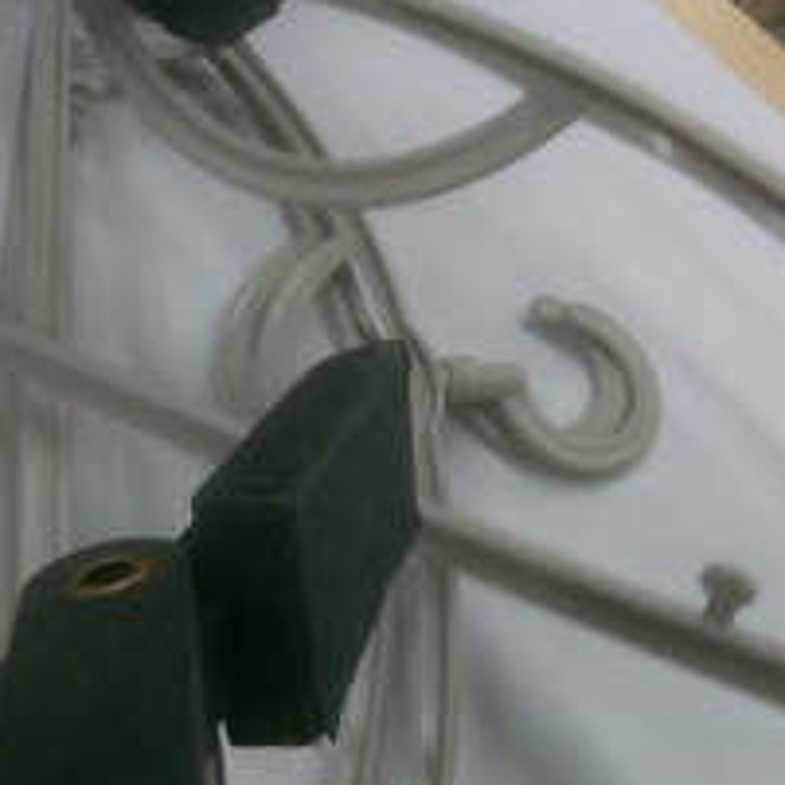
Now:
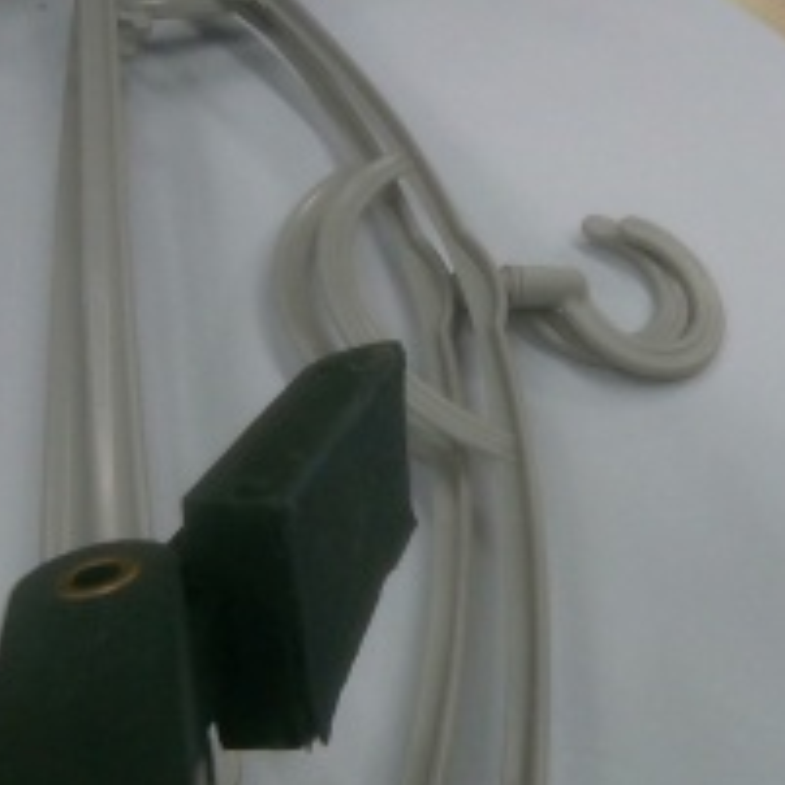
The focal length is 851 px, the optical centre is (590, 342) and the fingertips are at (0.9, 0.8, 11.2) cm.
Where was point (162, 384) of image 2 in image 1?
[96, 477]
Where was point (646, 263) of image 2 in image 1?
[590, 351]
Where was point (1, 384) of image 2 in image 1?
out of view
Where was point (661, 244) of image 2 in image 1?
[608, 332]
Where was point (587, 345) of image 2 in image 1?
[521, 442]
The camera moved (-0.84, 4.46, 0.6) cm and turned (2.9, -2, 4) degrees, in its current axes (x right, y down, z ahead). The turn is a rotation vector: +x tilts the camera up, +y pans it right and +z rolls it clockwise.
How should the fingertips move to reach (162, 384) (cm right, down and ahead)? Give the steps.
Same point in image 1: (96, 477)
Lens distortion: small
Without the rotation = (96, 477) rotated by (-2.9, 2, -4) degrees = (142, 551)
Disparity in y = 551 - 384 = 167 px
Pixels from centre = 551 - 342 = 209 px
Depth = (focal length * move down - pixels from centre * move ahead) / disparity = (851 * 4.46 - 209 * 0.6) / 167 = (3795.46 - 125.4) / 167 = 3670.06 / 167 = 22.0 cm
Right of the camera = (x - centre x) * depth / focal length = (162 - 590) * 22.0 / 851 = -11.1 cm
Down from the camera = (y - centre y) * depth / focal length = (384 - 342) * 22.0 / 851 = 1.1 cm
From the fingertips = (right, down, depth) - fingertips = (-11.1, 1.1, 22.0) - (0.9, 0.8, 11.2) = (-12.0, 0.3, 10.8) cm
Would the fingertips close on that exact spot? no
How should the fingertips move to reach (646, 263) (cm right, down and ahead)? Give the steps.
Same point in image 1: (590, 351)
Lens distortion: small
Without the rotation = (590, 351) rotated by (-2.9, 2, -4) degrees = (622, 393)
Disparity in y = 393 - 263 = 130 px
Pixels from centre = 393 - 342 = 51 px
Depth = (focal length * move down - pixels from centre * move ahead) / disparity = (851 * 4.46 - 51 * 0.6) / 130 = (3795.46 - 30.6) / 130 = 3764.86 / 130 = 29.0 cm
Right of the camera = (x - centre x) * depth / focal length = (646 - 590) * 29.0 / 851 = 1.9 cm
Down from the camera = (y - centre y) * depth / focal length = (263 - 342) * 29.0 / 851 = -2.7 cm
From the fingertips = (right, down, depth) - fingertips = (1.9, -2.7, 29.0) - (0.9, 0.8, 11.2) = (1.0, -3.5, 17.8) cm
Would the fingertips close on that exact spot? no
